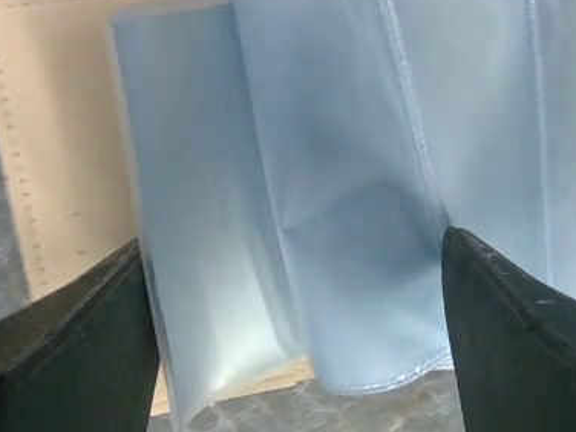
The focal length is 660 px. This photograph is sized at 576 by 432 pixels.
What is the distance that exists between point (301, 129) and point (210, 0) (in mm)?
33

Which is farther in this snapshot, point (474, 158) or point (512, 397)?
point (474, 158)

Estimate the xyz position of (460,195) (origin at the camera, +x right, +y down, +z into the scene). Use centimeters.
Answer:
(4.0, -0.5, 15.2)

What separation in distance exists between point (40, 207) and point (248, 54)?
2.63 inches

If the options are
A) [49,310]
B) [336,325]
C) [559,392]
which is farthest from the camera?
[336,325]

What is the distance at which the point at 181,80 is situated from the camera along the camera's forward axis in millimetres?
135

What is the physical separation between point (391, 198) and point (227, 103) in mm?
41

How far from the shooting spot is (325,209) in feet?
0.47

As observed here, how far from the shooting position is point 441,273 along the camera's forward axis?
148 millimetres

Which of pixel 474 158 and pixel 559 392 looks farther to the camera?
pixel 474 158

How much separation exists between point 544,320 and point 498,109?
0.225 ft

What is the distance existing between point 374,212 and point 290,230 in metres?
0.02

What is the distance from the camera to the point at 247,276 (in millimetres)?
152

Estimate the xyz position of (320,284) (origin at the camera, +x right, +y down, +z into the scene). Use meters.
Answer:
(0.007, 0.015, 0.149)

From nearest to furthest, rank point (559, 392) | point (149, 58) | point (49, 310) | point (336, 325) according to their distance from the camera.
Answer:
point (559, 392), point (49, 310), point (149, 58), point (336, 325)

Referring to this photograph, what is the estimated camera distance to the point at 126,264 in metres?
0.12

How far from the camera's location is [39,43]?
15.0 cm

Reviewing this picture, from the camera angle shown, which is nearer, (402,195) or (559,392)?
(559,392)

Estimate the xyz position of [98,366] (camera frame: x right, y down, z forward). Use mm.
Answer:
(-28, 22, 101)

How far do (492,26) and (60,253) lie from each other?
11.6cm

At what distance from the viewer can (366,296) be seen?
15.0cm

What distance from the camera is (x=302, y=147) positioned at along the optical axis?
0.14 meters

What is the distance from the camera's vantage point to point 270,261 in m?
0.15
